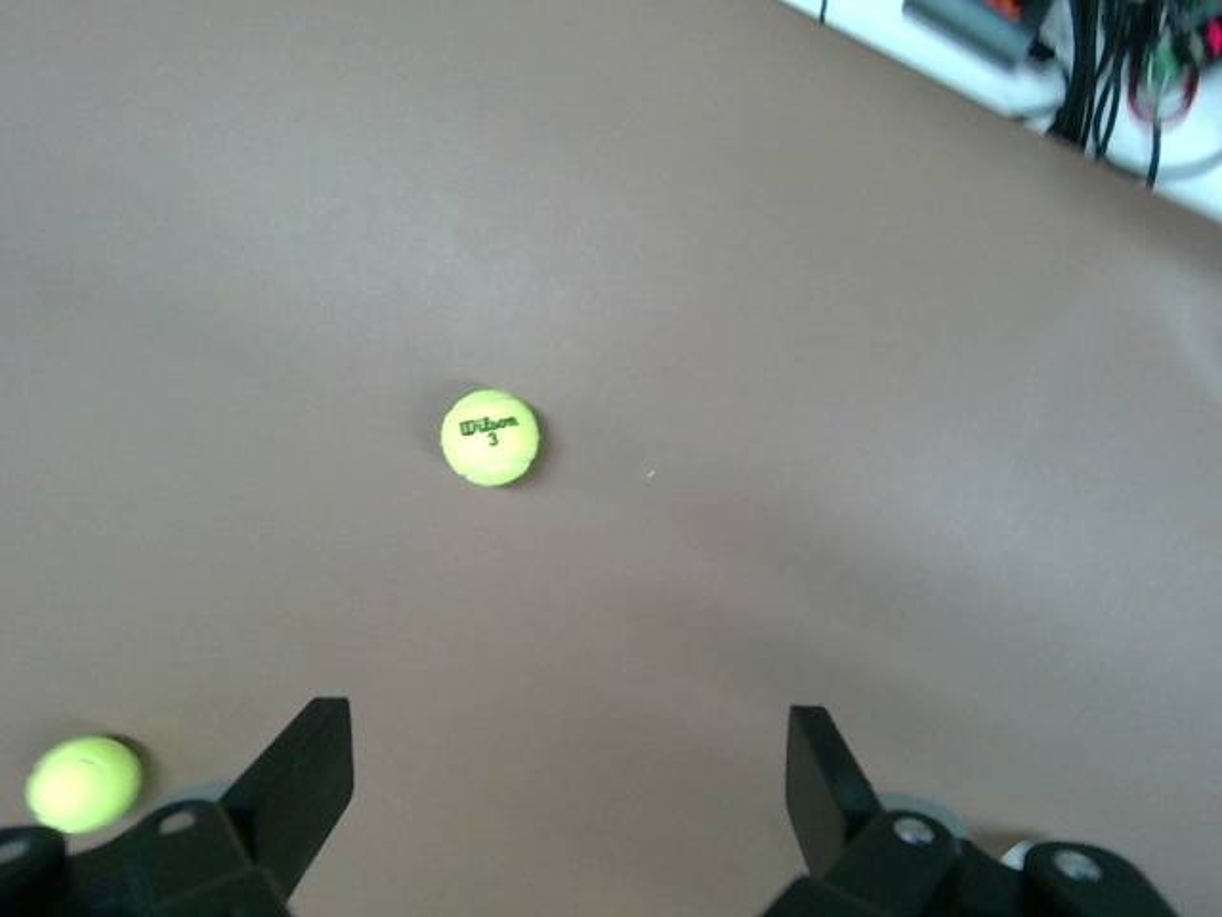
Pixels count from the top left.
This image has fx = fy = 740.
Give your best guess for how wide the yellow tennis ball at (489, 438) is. About 6.7cm
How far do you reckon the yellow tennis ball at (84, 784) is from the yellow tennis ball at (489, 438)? About 40.6cm
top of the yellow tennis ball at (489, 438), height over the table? About 6.2cm
